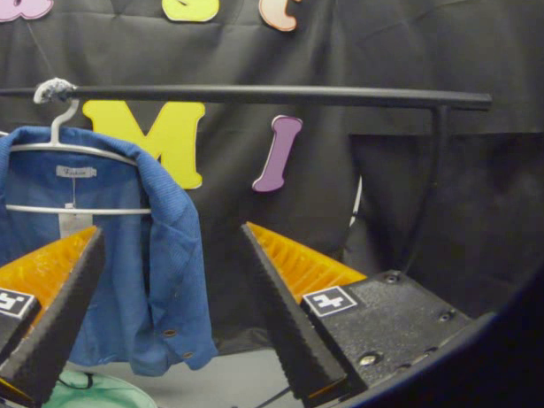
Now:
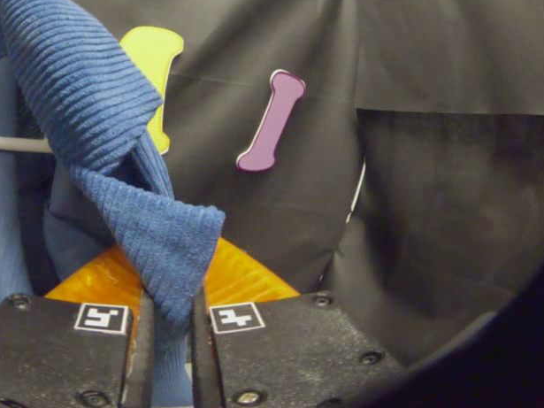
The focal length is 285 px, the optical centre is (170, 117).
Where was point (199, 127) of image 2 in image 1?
[222, 165]
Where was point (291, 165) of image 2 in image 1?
[298, 182]
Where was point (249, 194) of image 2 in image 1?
[266, 208]
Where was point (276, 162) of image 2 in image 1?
[284, 183]
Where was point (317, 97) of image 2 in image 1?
[314, 128]
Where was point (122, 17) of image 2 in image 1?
[157, 93]
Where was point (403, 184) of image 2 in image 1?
[390, 191]
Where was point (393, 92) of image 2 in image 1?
[374, 118]
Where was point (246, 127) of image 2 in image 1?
[257, 160]
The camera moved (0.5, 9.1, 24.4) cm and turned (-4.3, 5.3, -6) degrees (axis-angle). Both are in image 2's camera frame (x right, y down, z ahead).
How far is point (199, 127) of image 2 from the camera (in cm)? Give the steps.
Match in image 1: (222, 165)
Lens distortion: too large to triangulate
Depth ~ 62.7 cm
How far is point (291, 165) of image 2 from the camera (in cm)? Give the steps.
Match in image 1: (298, 182)
Lens distortion: too large to triangulate
Depth ~ 70.2 cm
